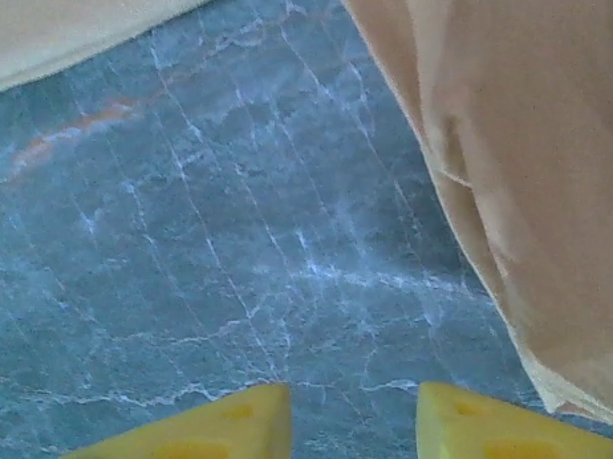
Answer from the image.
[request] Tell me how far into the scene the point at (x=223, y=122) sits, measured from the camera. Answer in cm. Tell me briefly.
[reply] 12.4 centimetres.
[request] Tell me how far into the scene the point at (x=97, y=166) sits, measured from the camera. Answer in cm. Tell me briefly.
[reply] 14.6 centimetres.
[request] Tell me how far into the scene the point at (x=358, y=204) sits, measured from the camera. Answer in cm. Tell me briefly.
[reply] 11.7 centimetres.
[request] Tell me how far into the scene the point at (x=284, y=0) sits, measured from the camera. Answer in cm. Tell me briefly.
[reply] 10.7 centimetres.
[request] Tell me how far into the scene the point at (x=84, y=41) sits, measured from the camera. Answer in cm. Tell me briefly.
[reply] 13.2 centimetres.
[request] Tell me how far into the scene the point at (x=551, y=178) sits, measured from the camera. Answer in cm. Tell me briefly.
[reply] 9.1 centimetres.
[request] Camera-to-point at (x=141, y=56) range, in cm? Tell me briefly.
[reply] About 12.7 centimetres from the camera.
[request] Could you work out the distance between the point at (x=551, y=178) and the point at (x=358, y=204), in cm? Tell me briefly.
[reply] About 4.2 centimetres, straight-line.
